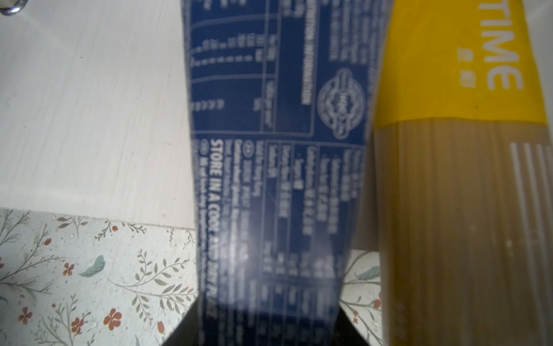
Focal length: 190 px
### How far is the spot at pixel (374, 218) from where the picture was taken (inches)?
5 in.

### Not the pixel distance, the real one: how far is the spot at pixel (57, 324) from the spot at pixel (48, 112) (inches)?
7 in.

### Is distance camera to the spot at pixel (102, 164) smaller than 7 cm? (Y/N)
N.

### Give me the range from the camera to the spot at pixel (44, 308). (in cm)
19 cm.

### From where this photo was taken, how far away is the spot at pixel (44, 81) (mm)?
162 mm.

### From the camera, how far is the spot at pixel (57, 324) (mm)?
183 mm.

